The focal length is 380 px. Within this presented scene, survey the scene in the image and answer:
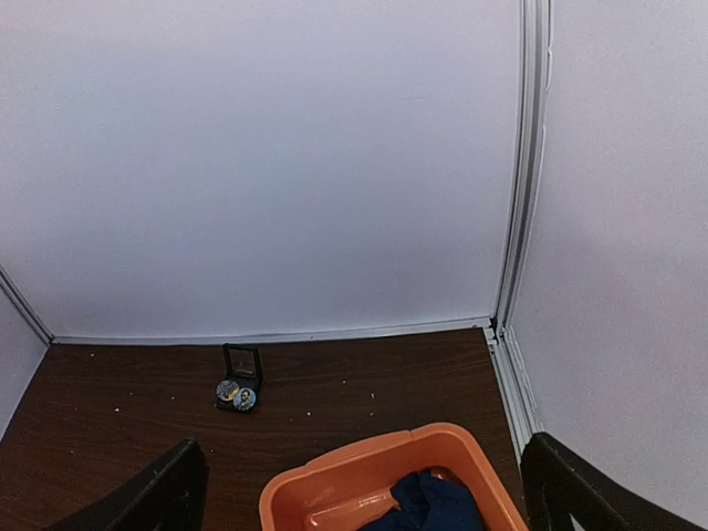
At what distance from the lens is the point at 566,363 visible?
1.520 feet

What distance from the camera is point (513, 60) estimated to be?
1.427ft

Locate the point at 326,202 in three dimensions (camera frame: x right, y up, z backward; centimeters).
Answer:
(-5.0, 9.3, -57.6)

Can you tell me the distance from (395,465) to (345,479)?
6.9 cm

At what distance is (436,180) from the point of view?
551mm

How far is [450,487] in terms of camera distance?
1.372 feet

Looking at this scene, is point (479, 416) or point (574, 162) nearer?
point (574, 162)

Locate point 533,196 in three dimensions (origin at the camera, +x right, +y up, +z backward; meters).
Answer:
(0.270, 0.104, -0.534)

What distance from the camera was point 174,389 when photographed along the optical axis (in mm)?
653

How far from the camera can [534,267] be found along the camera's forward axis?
566 millimetres

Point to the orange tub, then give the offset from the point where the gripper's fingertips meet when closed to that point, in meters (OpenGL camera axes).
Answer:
(365, 458), offset (0.006, -0.190, -0.335)

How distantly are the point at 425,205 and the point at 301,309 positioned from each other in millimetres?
312

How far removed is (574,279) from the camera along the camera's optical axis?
440 millimetres

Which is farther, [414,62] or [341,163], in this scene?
[341,163]

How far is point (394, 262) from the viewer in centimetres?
64.3

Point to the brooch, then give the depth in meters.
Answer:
(245, 398), 0.613 meters

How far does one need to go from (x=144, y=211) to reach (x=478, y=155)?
1.840 feet

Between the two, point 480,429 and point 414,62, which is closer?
point 414,62

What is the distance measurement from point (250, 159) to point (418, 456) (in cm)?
48.4
